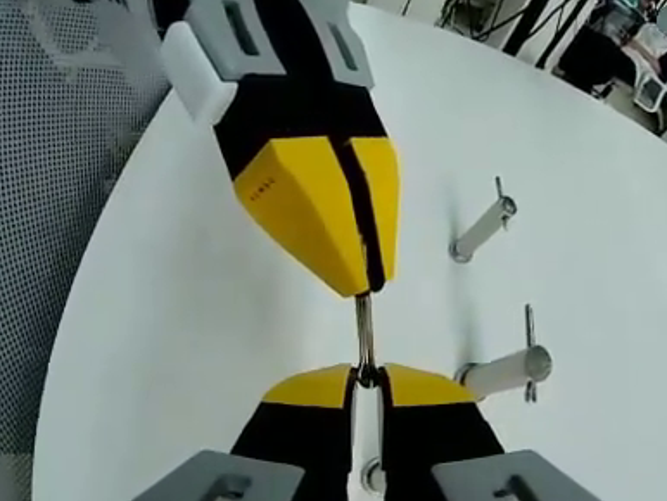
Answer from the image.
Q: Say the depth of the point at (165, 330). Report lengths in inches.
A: 7.3in
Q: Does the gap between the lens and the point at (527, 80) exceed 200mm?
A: yes
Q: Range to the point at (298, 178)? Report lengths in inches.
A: 3.6in
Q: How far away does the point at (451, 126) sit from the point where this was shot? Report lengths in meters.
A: 0.313m
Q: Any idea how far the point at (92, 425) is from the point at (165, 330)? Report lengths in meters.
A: 0.073m
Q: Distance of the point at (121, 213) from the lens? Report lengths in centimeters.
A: 20.7cm
